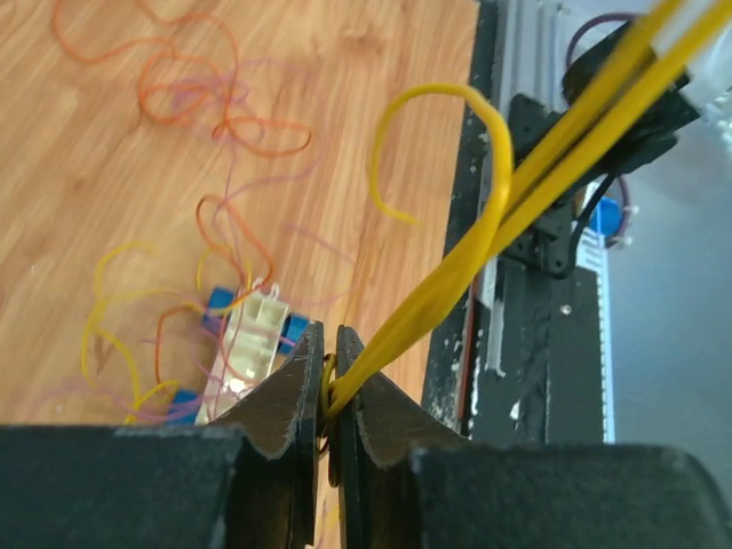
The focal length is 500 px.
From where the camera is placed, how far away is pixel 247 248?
335 mm

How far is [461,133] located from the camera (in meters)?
0.47

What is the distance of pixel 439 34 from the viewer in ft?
1.71

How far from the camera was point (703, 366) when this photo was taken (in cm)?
47.3

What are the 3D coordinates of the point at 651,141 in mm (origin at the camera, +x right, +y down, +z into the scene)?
(204, -96, 367)

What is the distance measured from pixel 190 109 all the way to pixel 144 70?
0.146ft

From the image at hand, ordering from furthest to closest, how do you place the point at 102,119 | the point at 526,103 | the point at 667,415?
the point at 526,103 → the point at 667,415 → the point at 102,119

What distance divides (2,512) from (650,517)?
41mm

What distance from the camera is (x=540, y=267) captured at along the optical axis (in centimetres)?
43.1

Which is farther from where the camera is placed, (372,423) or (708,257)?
(708,257)

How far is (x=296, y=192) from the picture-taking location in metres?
0.37

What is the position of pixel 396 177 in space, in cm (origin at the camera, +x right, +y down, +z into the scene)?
(2.5, -8.1, 41.7)

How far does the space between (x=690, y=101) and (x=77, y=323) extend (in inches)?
16.59

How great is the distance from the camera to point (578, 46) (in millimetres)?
623

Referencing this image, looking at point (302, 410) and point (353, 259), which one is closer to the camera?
point (302, 410)

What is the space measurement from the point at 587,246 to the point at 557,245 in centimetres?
5.5

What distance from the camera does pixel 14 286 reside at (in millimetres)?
265

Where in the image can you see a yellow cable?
(482, 229)
